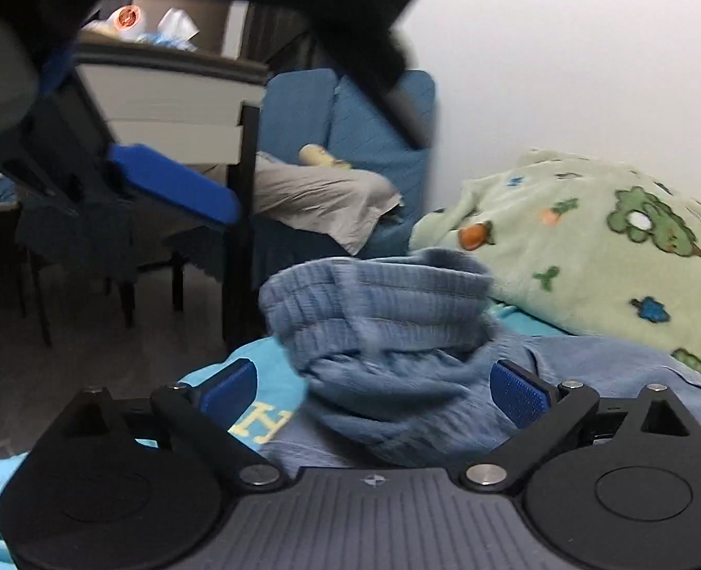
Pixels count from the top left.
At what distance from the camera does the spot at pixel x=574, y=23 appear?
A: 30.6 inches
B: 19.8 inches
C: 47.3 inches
A
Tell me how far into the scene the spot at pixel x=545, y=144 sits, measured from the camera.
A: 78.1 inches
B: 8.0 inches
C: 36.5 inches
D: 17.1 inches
C
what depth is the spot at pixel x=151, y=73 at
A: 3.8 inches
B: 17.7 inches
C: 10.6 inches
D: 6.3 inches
B
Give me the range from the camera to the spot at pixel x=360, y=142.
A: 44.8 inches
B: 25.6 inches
A
